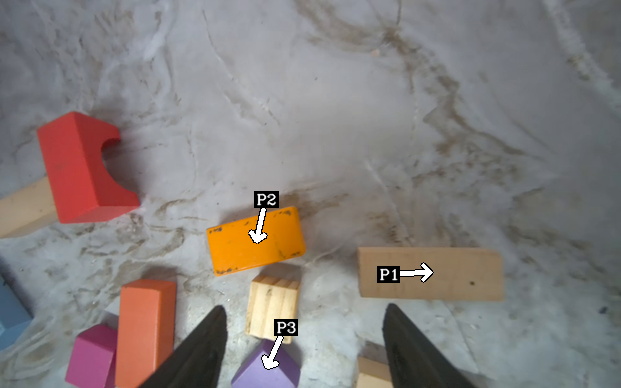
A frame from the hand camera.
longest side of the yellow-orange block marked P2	0.059 meters
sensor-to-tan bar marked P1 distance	0.121 meters
